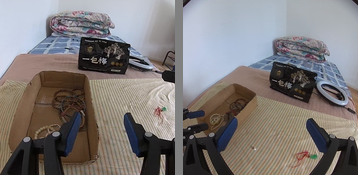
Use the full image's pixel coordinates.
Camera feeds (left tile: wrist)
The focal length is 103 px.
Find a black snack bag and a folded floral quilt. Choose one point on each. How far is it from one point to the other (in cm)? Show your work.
Black snack bag: at (104, 58), depth ≈ 45.5 cm
Folded floral quilt: at (81, 23), depth ≈ 96.7 cm
Difference across the image ≈ 63.6 cm
Depth difference = 96.7 - 45.5 = 51.2 cm
Total distance = √(difference across the image² + depth difference²) = √(63.6² + 51.2²) = 81.6 cm
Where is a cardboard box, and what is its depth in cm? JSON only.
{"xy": [89, 103], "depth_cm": 26.0}
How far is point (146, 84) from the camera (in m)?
0.465
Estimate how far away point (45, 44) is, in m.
0.759
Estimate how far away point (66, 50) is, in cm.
65.0
